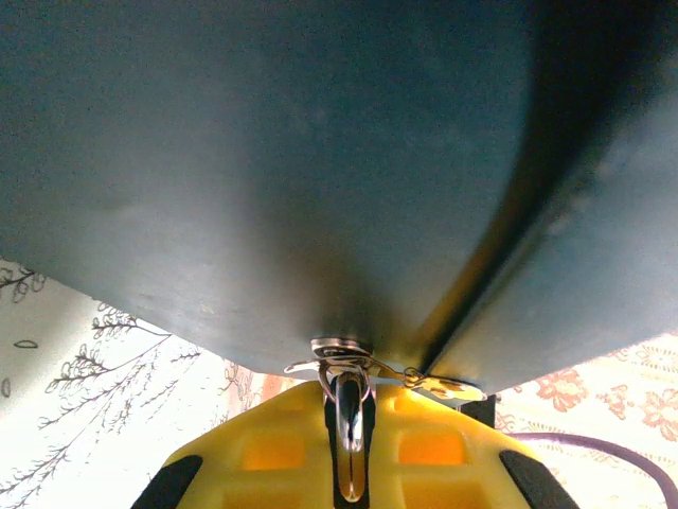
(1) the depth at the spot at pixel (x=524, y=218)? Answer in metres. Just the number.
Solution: 0.043
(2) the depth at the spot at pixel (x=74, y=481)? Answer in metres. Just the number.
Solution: 0.097
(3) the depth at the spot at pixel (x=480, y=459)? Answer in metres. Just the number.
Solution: 0.062
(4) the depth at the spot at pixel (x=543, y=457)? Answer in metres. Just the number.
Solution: 0.552
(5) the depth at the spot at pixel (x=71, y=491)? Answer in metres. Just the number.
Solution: 0.097
